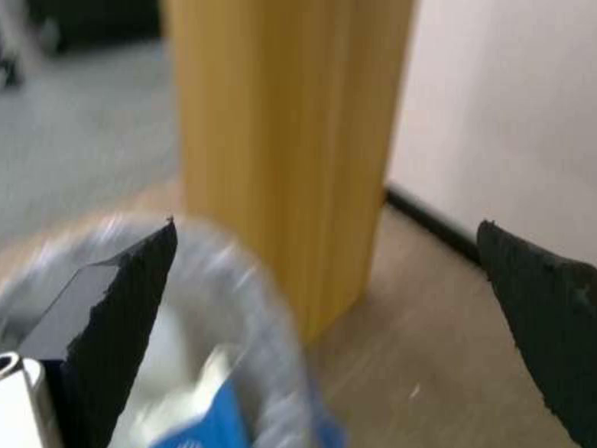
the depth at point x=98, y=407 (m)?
About 0.078 meters from the camera.
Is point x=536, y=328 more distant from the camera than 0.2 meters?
No.
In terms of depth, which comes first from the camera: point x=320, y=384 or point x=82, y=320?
I'd say point x=82, y=320.
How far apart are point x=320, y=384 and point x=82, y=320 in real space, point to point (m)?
approx 0.547 meters
